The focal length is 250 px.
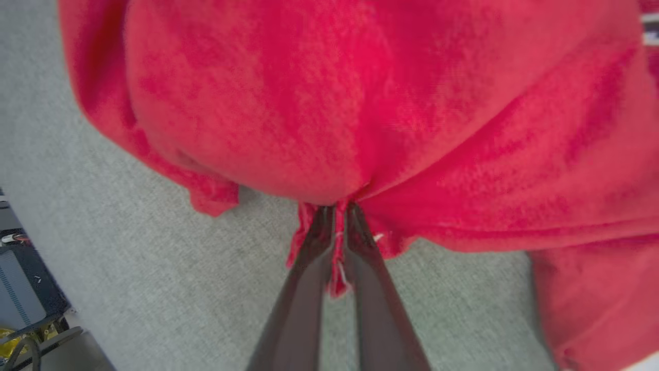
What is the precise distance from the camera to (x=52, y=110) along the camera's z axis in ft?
0.372
